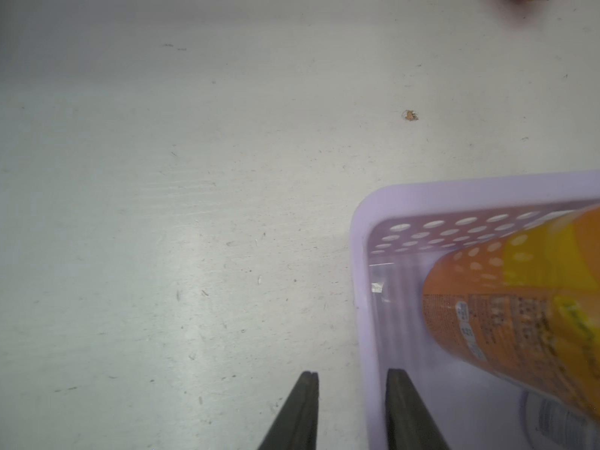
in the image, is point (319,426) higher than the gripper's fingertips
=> No.
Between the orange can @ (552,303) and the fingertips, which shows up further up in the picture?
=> In the picture, the orange can @ (552,303) appears further up.
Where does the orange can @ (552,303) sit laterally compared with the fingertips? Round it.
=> Around 7 centimeters to the right.
